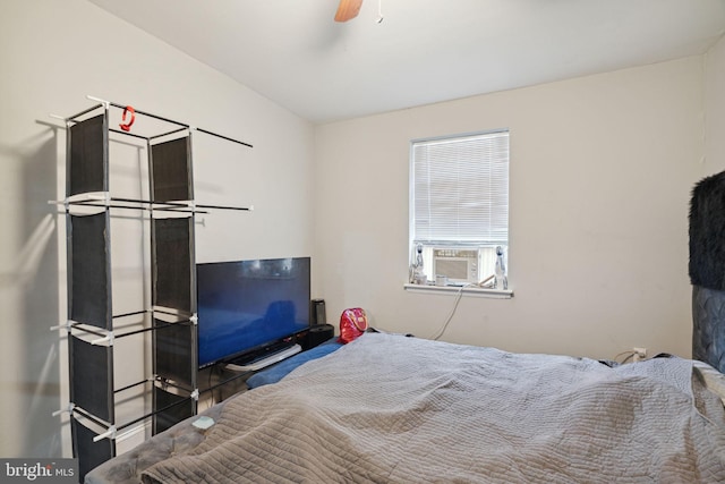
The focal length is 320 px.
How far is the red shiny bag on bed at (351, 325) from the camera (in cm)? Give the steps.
Edge pixels: (350, 308), (350, 342)
Actual span ≈ 31.6 cm
Span in the image = 342 - 308 = 34 px
Distance = focal length * actual span / span in the image = 320 * 31.6 / 34 = 297.4 cm
